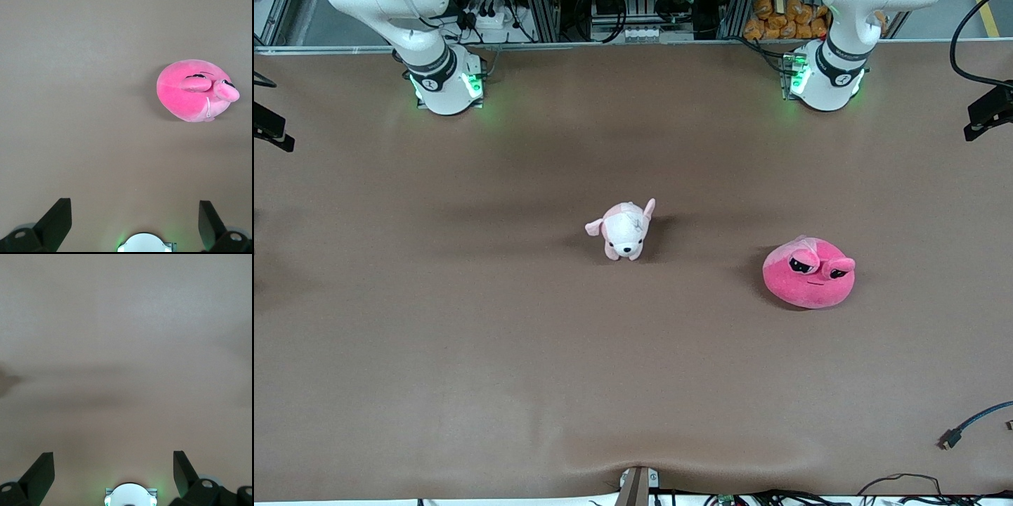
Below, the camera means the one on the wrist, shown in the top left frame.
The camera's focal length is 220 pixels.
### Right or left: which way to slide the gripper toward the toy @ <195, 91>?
Right

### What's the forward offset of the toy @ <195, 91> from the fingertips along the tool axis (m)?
0.299 m

